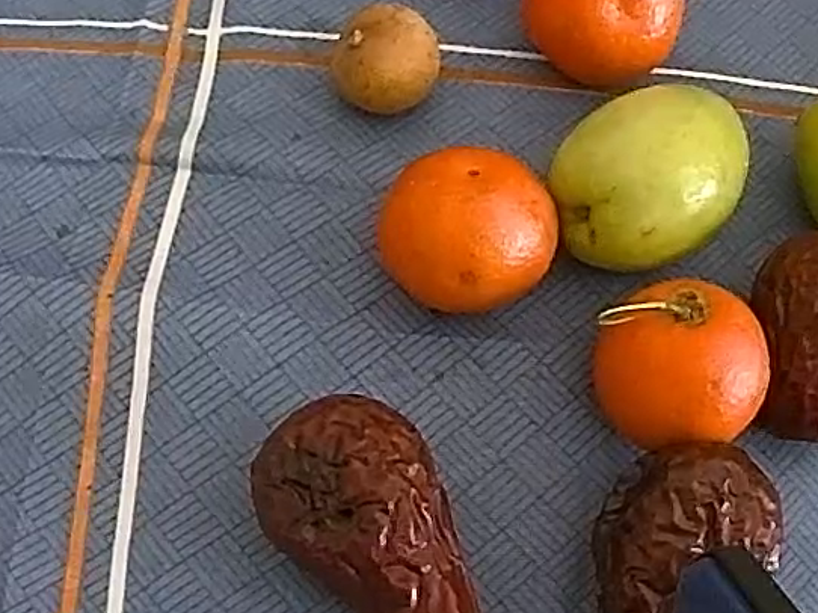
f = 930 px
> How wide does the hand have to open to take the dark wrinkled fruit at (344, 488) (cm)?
Just about 2.8 centimetres.
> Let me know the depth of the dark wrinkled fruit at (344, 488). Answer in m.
0.157 metres or so.
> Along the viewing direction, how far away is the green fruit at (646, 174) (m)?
That's 0.174 metres.
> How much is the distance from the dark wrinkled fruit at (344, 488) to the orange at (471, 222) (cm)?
5.6 centimetres or so.
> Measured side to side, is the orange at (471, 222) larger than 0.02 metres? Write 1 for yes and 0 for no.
1
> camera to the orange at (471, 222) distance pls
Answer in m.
I'd estimate 0.175 metres.
